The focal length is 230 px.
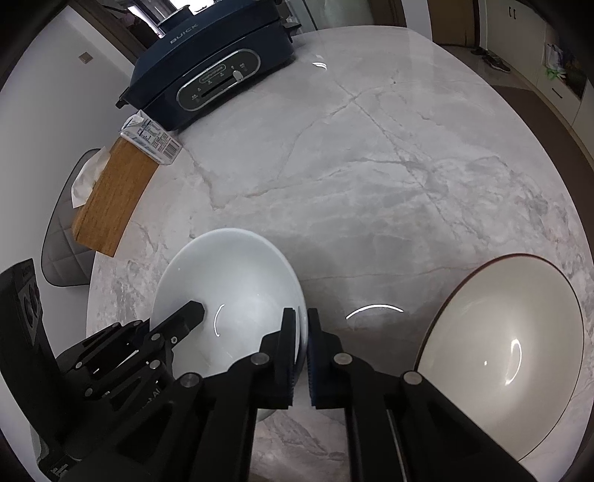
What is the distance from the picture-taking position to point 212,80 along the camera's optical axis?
27.0cm

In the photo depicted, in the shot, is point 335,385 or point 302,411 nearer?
point 335,385

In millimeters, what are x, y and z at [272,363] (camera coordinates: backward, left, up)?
(-76, 9, -38)

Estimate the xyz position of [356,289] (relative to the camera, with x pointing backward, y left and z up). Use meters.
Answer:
(-0.156, -0.041, -0.022)

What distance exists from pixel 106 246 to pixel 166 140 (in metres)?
0.210

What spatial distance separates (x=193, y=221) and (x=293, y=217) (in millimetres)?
126

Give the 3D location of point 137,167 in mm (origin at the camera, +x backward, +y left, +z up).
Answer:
(-307, 283, 159)

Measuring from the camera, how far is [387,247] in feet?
0.514

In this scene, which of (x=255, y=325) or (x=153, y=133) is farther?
(x=153, y=133)

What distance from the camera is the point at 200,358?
152 mm

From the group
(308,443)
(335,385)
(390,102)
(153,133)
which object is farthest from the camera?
(153,133)

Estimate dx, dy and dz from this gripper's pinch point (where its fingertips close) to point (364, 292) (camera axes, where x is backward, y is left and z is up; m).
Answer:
(-0.024, -0.045, 0.012)

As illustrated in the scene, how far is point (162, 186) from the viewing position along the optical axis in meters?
0.304

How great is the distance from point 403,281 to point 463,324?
5.8 cm

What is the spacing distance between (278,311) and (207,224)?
138mm

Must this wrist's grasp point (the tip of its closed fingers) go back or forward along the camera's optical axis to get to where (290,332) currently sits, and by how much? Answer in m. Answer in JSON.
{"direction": "back", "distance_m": 0.035}

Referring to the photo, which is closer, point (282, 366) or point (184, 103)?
point (282, 366)

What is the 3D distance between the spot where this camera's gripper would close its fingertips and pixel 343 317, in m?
0.039

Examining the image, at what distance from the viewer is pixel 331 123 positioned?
0.706ft

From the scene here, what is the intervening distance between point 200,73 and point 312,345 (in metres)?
0.406

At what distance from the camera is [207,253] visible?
15.3 cm

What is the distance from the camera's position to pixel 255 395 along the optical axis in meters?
0.064

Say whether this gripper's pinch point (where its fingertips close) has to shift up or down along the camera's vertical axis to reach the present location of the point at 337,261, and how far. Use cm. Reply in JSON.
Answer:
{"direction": "up", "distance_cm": 3.3}

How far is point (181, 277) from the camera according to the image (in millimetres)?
155

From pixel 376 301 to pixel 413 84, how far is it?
0.271m

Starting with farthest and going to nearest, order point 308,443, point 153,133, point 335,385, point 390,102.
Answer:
point 153,133 → point 390,102 → point 308,443 → point 335,385

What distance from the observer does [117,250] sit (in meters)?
0.312
